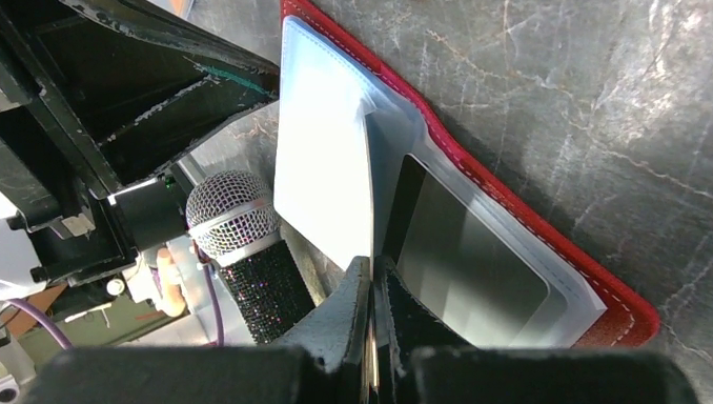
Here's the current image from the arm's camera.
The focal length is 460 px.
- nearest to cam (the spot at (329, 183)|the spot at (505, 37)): the spot at (505, 37)
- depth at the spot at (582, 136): 3.7 inches
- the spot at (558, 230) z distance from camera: 4.2 inches
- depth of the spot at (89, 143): 6.1 inches
